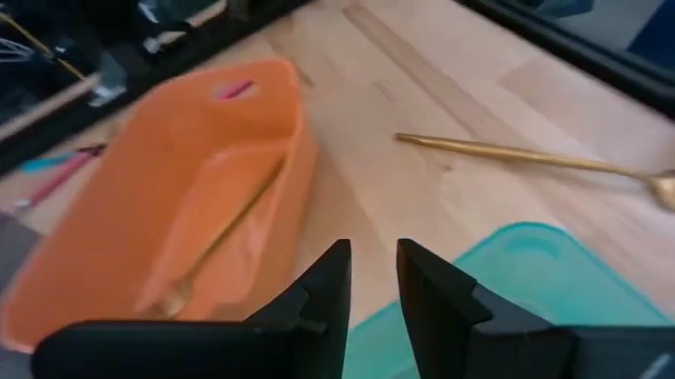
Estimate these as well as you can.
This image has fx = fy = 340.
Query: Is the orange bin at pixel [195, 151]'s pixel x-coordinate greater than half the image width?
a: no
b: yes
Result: a
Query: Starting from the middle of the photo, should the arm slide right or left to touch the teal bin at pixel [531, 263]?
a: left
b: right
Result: b
